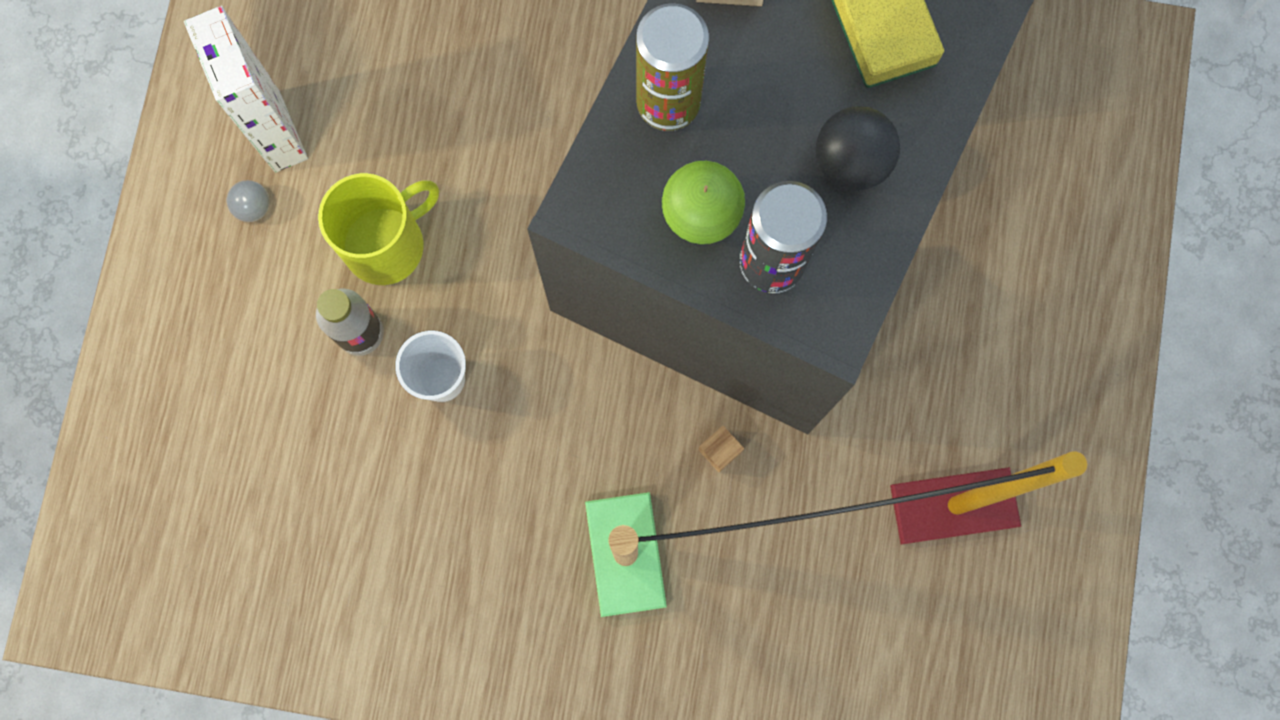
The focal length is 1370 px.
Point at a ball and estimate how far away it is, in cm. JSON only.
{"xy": [857, 148], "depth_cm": 106.3}
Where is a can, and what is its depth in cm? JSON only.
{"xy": [782, 236], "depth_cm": 97.8}
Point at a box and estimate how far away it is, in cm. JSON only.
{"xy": [245, 89], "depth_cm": 124.4}
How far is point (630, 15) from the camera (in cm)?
147.7
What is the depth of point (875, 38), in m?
1.12
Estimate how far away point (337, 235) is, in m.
1.39
